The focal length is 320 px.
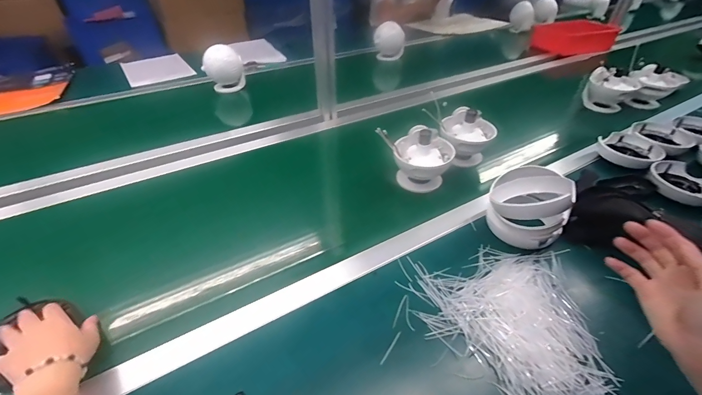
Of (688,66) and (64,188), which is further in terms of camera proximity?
(688,66)

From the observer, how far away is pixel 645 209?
481 millimetres

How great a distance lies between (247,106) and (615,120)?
1158 millimetres

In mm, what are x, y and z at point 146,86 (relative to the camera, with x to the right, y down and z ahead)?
(-679, -368, 1064)

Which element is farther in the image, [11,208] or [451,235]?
[11,208]

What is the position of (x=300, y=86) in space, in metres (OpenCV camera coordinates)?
(-0.191, -0.422, 1.218)

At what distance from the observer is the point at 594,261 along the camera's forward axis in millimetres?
528

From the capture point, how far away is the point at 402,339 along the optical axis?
16.24 inches

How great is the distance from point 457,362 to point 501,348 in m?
0.06

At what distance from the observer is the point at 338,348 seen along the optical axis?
0.41m

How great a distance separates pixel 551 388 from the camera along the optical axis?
36.7cm

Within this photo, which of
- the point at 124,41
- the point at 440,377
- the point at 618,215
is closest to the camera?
the point at 440,377

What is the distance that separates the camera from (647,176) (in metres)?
0.63

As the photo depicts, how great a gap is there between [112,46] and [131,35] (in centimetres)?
21.8

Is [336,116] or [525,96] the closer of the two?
[336,116]

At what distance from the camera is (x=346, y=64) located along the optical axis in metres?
1.34

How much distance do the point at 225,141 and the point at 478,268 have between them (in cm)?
73.1

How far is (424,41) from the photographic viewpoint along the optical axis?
5.533 ft

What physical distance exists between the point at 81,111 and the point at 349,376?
117.0 centimetres

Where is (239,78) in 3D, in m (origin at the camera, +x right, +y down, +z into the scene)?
(-0.368, -0.390, 1.050)

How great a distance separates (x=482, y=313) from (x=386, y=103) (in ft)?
2.16

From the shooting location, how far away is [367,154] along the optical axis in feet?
3.03

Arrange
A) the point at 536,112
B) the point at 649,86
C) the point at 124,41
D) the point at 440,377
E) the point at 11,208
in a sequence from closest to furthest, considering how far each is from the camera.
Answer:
the point at 440,377
the point at 11,208
the point at 649,86
the point at 536,112
the point at 124,41
